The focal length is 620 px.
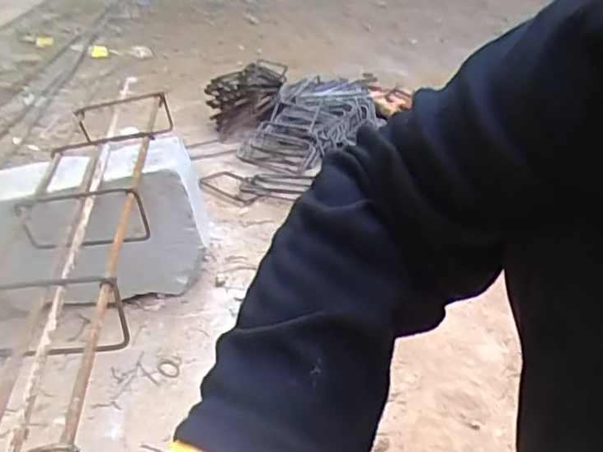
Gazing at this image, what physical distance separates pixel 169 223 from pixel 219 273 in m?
0.131

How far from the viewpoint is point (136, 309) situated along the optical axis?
846mm

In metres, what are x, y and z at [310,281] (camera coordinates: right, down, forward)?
(0.004, 0.026, 0.292)

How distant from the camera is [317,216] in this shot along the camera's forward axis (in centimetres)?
30.5

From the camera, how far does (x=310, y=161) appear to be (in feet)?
3.720

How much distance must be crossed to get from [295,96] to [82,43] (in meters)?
1.493

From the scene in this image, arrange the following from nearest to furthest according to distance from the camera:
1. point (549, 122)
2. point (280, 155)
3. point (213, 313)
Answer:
point (549, 122) < point (213, 313) < point (280, 155)

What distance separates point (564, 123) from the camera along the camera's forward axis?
21.5cm

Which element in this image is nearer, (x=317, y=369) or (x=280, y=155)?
(x=317, y=369)

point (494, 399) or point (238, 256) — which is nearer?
point (494, 399)

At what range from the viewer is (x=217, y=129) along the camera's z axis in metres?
1.330

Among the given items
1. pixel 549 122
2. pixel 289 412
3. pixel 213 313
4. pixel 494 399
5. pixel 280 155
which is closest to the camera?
pixel 549 122

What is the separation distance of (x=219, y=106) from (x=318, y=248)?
3.532 feet

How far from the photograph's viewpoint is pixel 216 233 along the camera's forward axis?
3.247ft

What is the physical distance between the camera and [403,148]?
28.6cm

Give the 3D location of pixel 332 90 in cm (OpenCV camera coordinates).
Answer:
(6.4, -27.5, 126.6)

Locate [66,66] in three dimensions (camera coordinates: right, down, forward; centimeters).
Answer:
(-81.4, -55.3, 216.3)

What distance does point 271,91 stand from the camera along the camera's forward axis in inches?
49.75

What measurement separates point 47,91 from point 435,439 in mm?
1707

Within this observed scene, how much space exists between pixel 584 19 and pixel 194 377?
0.611 meters

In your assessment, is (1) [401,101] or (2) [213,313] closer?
(2) [213,313]

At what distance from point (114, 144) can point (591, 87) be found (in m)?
0.714

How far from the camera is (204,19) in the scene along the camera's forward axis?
2220mm
